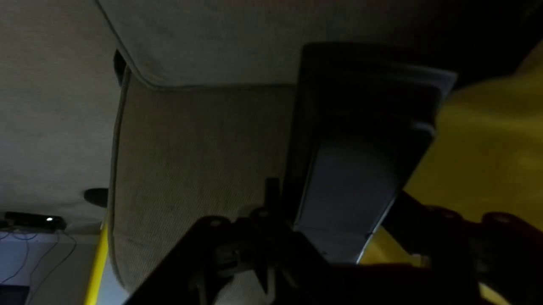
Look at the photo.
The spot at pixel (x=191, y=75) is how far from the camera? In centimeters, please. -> 40.3 cm
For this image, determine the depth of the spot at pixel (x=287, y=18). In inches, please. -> 12.4 in
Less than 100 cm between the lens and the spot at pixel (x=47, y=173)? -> no
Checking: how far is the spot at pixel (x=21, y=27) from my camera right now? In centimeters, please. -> 85.7 cm
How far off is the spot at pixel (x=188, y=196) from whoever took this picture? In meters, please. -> 0.400 m
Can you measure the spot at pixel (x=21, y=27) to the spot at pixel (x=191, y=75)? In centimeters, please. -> 78.1 cm
